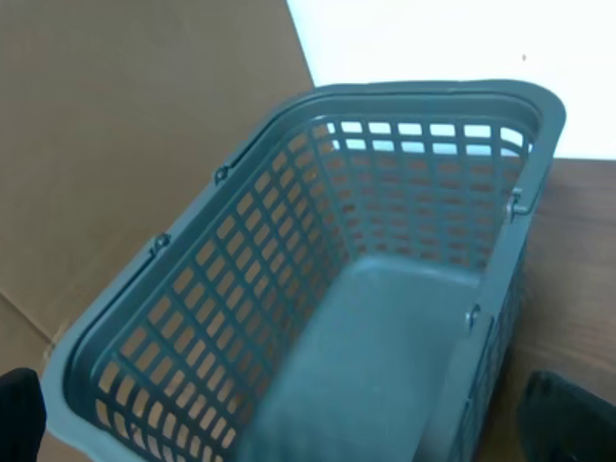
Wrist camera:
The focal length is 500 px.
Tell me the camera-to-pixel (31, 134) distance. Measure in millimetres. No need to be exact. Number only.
473
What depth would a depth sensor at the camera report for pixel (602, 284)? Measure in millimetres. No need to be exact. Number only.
604
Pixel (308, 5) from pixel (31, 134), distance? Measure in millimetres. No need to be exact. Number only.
497
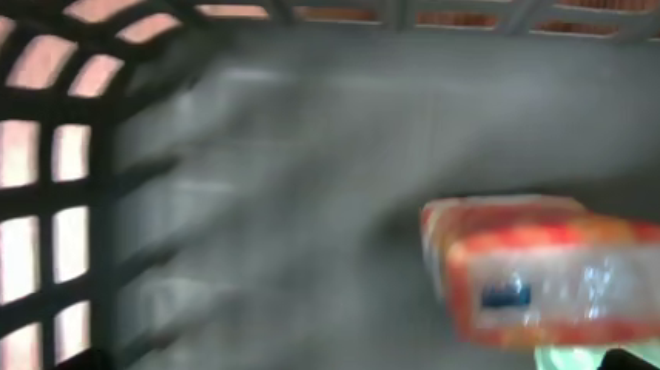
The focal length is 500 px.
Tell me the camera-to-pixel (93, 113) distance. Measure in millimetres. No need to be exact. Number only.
176
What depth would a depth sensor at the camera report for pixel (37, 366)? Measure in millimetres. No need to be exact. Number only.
166
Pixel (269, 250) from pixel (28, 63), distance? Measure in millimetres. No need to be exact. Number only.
100
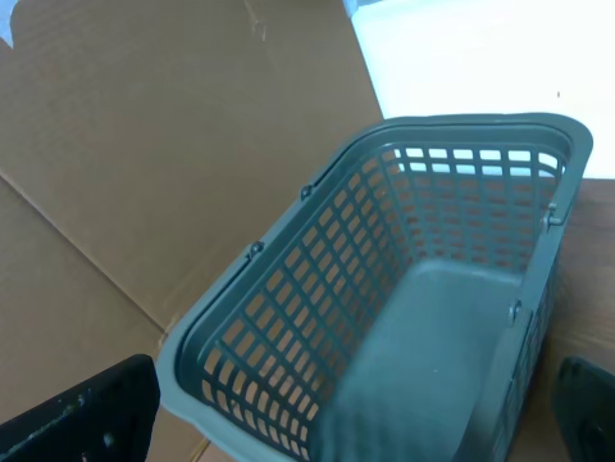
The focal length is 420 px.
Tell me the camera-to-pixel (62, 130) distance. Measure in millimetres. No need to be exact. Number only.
448
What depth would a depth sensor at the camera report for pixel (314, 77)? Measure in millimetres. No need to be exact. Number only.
703
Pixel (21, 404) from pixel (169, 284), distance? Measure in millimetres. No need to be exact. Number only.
188
